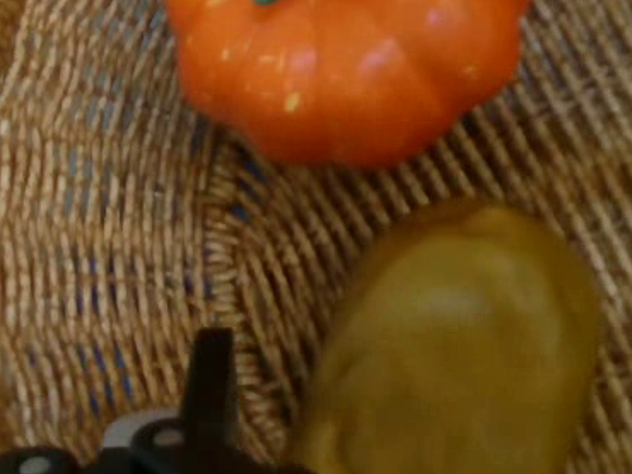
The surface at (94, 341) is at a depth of 0.240 m.
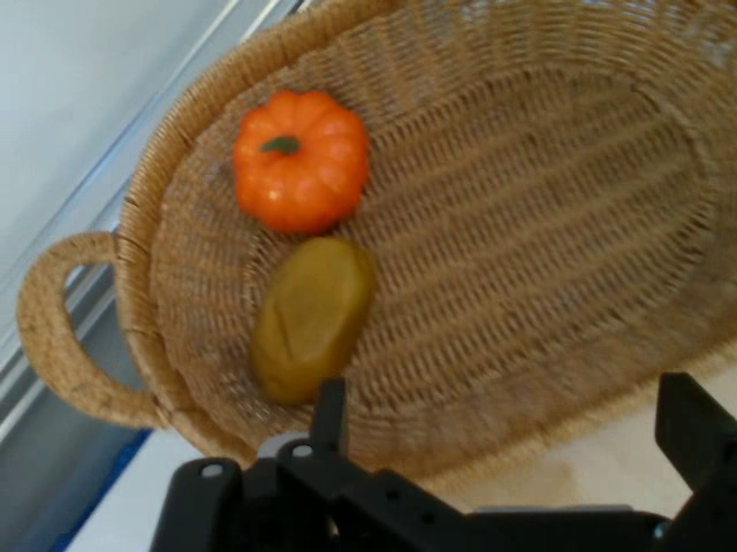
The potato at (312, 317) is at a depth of 0.341 m.
